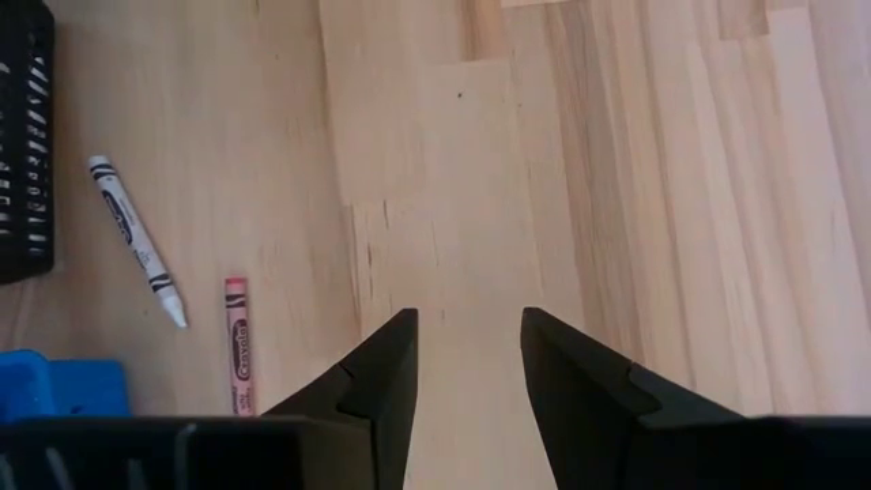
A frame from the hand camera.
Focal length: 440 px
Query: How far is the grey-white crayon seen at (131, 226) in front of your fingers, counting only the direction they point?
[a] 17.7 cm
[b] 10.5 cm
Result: b
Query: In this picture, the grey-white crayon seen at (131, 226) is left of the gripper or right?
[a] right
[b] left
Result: b
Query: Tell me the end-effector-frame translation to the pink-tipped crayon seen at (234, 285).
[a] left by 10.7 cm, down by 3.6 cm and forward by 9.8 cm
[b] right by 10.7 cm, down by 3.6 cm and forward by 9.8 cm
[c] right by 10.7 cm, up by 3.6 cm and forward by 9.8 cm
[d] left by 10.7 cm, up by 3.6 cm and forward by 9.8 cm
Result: a
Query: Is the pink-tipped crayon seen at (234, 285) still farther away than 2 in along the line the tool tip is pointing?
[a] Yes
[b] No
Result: a
